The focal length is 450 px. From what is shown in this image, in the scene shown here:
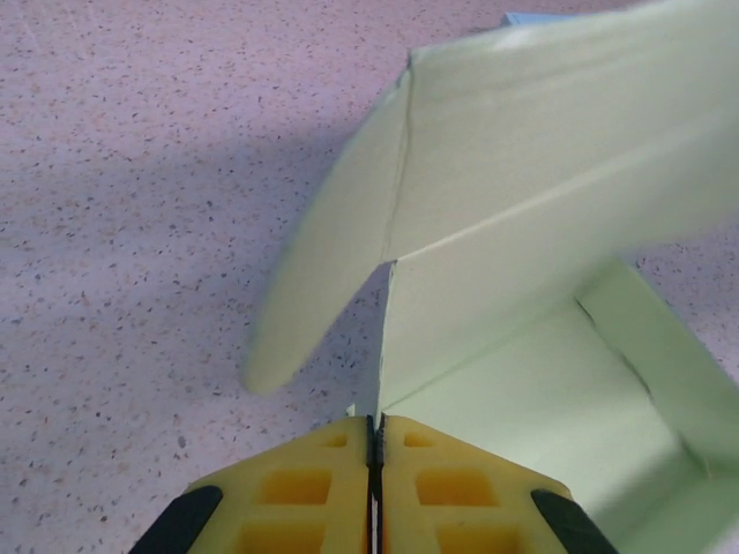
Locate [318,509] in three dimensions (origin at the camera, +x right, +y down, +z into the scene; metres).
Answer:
(-0.007, 0.030, 0.058)

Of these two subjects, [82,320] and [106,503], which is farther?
[82,320]

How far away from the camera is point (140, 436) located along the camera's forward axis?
209mm

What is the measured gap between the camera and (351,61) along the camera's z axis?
37.5cm

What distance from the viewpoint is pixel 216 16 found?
0.372 metres

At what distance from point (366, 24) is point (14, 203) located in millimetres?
314

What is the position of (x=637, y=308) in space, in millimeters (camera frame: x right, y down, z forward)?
(129, 16, 214)

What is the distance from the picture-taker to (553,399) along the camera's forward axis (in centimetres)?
22.7

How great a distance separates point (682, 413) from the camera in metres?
0.210

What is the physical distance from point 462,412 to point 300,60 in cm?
30.0

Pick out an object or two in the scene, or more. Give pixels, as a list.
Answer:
- box wall (462, 313)

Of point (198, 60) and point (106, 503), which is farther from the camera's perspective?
point (198, 60)

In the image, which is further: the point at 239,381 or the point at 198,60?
the point at 198,60

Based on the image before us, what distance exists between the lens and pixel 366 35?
398 mm

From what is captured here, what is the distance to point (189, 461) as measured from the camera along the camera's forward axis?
0.208 metres

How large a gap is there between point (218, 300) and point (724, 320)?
33.8 centimetres

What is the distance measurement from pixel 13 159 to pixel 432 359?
0.275m

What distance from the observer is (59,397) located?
0.692 ft
